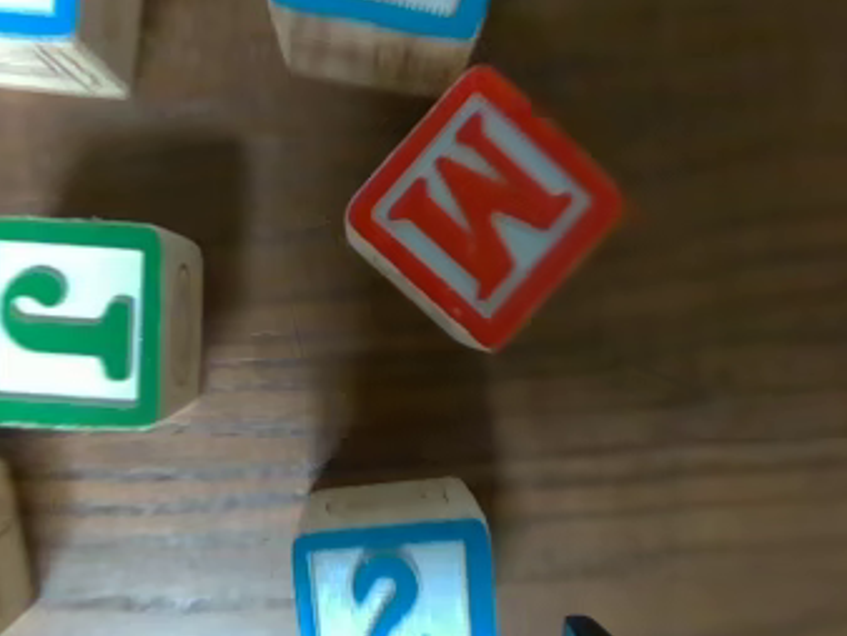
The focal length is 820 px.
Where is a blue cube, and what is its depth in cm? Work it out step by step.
Pixel: (389, 547)
Opposite edges: (299, 611), (491, 591)
Apparent span = sqrt((491 - 299)^2 + (611 - 591)^2) = 193 px
True span ≈ 2.9 cm
Distance = focal length * true span / apparent span = 820 * 2.9 / 193 = 12.3 cm
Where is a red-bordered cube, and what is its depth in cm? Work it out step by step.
Pixel: (484, 209)
Opposite edges: (409, 293), (558, 128)
Apparent span = sqrt((558 - 409)^2 + (293 - 128)^2) = 222 px
True span ≈ 3.2 cm
Distance = focal length * true span / apparent span = 820 * 3.2 / 222 = 11.8 cm
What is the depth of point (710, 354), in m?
0.149
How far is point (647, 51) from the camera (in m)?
0.144
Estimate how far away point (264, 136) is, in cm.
14.5
